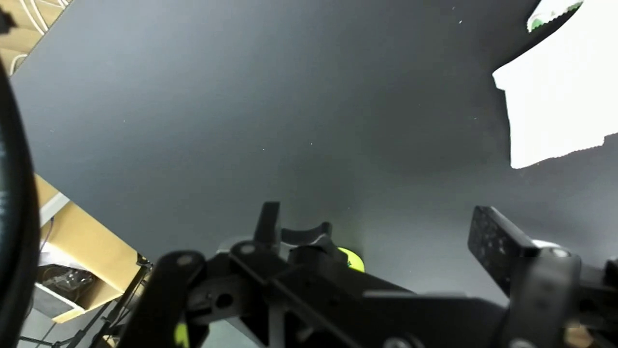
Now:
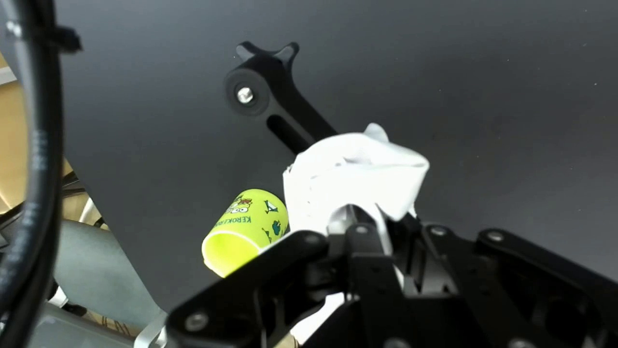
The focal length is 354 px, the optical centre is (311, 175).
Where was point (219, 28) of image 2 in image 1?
[242, 130]
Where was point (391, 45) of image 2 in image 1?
[410, 94]
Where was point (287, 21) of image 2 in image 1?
[300, 105]
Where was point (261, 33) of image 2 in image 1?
[281, 122]
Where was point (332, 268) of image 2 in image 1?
on the gripper
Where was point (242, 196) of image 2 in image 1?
hidden
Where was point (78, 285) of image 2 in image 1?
hidden
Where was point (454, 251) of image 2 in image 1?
on the gripper
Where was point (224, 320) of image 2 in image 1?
on the gripper
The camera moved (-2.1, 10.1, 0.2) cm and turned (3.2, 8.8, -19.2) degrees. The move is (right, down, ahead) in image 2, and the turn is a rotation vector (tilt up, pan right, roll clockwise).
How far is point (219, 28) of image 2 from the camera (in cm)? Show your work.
Match in image 1: (242, 130)
Lens distortion: small
With the camera's turn undone = (242, 130) rotated by (-3.2, -8.8, 19.2) degrees = (201, 118)
Parallax in y = 118 - 28 = 90 px
Pixels from centre = 118 - 175 = -57 px
Depth = (focal length × move down - pixels from centre × move ahead) / parallax = (354 × 10.1 - (-57) × 0.2) / 90 = (3575.4 - (-11.4)) / 90 = 3586.8 / 90 = 39.9 cm
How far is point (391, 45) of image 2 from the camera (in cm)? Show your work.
Match in image 1: (410, 94)
Lens distortion: small
With the camera's turn undone = (410, 94) rotated by (-3.2, -8.8, 19.2) degrees = (370, 143)
Parallax in y = 143 - 45 = 98 px
Pixels from centre = 143 - 175 = -32 px
Depth = (focal length × move down - pixels from centre × move ahead) / parallax = (354 × 10.1 - (-32) × 0.2) / 98 = (3575.4 - (-6.4)) / 98 = 3581.8 / 98 = 36.5 cm
